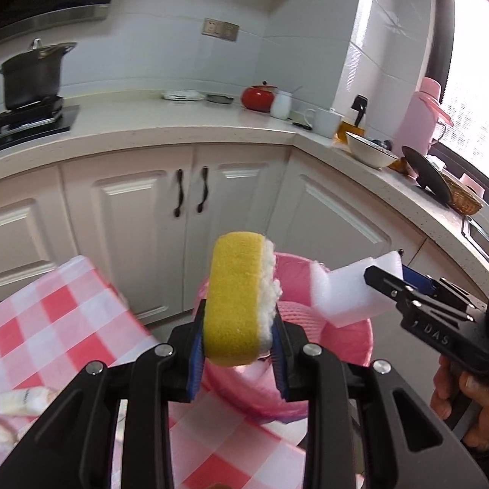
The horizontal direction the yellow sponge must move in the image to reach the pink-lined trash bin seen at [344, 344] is right.
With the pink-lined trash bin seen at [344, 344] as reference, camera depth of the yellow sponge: closer.
